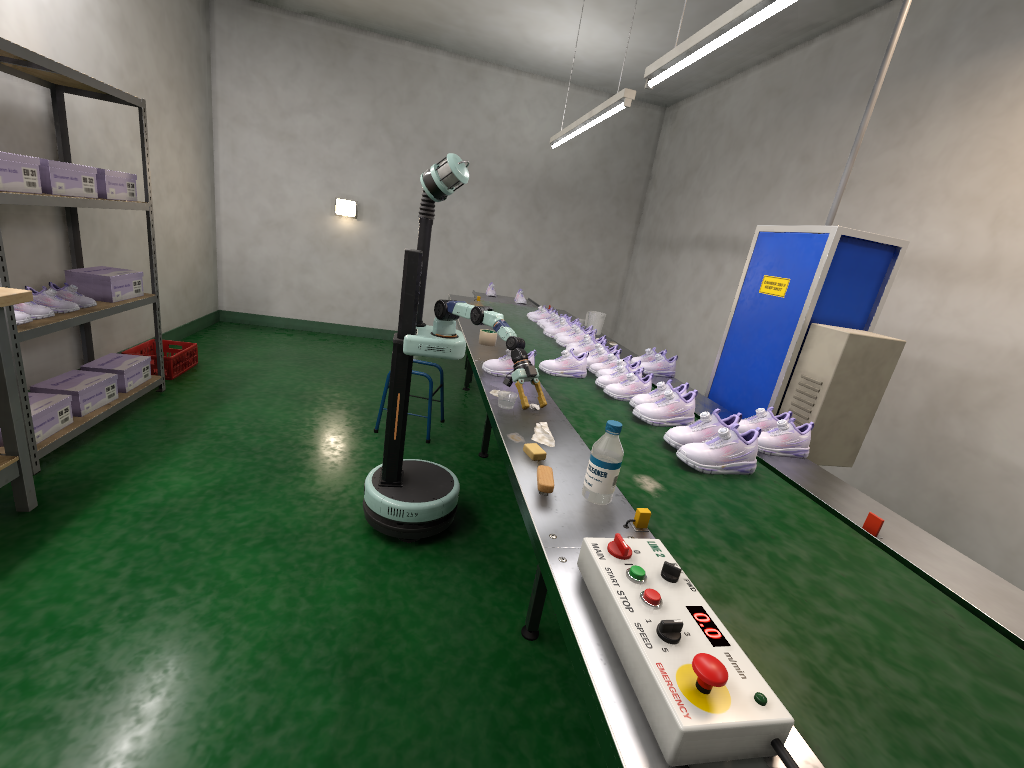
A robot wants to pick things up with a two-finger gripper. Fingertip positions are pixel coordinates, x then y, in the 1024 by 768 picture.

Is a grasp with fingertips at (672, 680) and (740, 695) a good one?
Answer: Yes

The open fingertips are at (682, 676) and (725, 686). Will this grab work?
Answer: Yes

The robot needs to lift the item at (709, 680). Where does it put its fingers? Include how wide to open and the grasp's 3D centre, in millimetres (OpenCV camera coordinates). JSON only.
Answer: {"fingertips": [[679, 667], [730, 700]], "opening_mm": 60, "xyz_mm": [228, 355, 542]}

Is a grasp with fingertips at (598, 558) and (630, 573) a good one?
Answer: No

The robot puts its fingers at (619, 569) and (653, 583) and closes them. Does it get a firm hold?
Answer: Yes

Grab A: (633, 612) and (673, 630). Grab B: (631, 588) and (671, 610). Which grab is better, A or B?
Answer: B

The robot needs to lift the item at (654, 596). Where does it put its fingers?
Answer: [[632, 592], [669, 609]]

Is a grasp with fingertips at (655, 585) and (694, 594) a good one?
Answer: No

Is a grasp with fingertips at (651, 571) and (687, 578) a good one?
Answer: Yes

